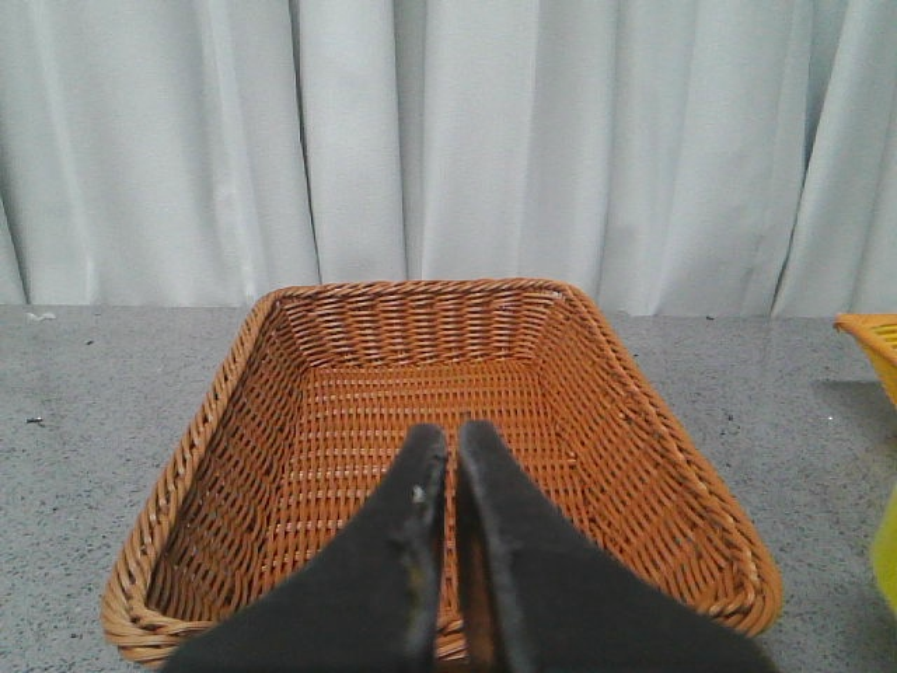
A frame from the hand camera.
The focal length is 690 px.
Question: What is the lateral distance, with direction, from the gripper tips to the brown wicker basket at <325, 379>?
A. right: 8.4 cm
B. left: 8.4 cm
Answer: B. left: 8.4 cm

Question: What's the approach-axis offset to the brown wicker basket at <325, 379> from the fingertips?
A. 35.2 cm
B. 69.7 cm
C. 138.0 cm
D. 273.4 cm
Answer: A. 35.2 cm

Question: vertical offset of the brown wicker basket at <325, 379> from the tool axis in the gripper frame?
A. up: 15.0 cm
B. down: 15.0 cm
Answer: B. down: 15.0 cm

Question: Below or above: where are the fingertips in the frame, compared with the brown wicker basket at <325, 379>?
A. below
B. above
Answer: A. below

